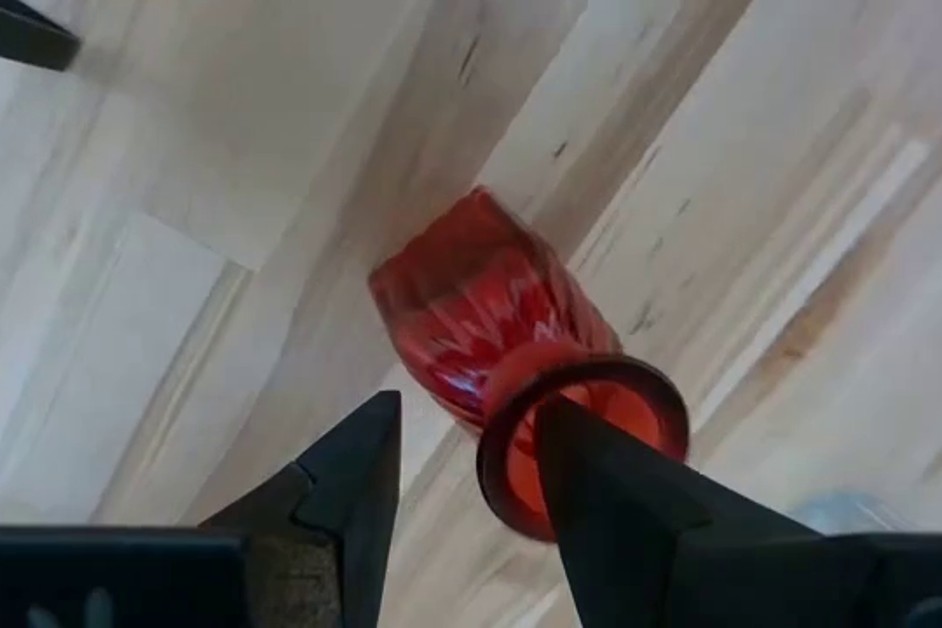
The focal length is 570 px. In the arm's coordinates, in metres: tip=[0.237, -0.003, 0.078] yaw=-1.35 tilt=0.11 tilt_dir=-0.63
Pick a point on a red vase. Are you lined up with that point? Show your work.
Red vase: at (503, 337)
Spot straight below the gripper: (476, 418)
Error right in the picture ≈ 0.008 m
Error up in the picture ≈ 0.012 m
Picture right, in the arm's axes = (cos(yaw), sin(yaw)) = (cos(-1.35), sin(-1.35)) = (0.219, -0.976)
Picture up, in the arm's axes = (-sin(yaw), cos(yaw)) = (0.976, 0.219)
Move = error right * picture right + error up * picture up = 0.008 * (0.219, -0.976) + 0.012 * (0.976, 0.219) = (0.013, -0.005) m
New position = tip + move = (0.237, -0.003) + (0.013, -0.005) = (0.250, -0.008) m
Length of the move = sqrt(0.013^2 + (-0.005)^2) = 0.014 m
Lined up (within 0.02 m)? 0.014 < 0.02, so yes
